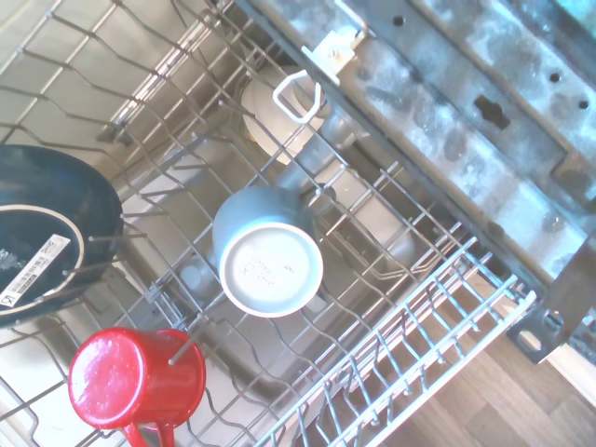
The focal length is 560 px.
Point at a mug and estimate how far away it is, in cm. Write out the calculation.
Pixel: (135, 377)
Edges: (68, 385), (204, 390)
Size in pixels = √((204 − 68)² + (390 − 385)²) = 136 px
True size ≈ 11.3 cm
Distance from the camera = focal length × true size ÷ size in pixels = 560 × 11.3 ÷ 136 = 46.5 cm
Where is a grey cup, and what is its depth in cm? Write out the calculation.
Pixel: (268, 262)
Edges: (250, 186), (282, 315)
Size in pixels = √((282 − 250)² + (315 − 186)²) = 133 px
True size ≈ 11.0 cm
Distance from the camera = focal length × true size ÷ size in pixels = 560 × 11.0 ÷ 133 = 46.3 cm
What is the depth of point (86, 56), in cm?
47.8
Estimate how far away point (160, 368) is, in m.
0.45
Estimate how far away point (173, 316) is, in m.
0.55
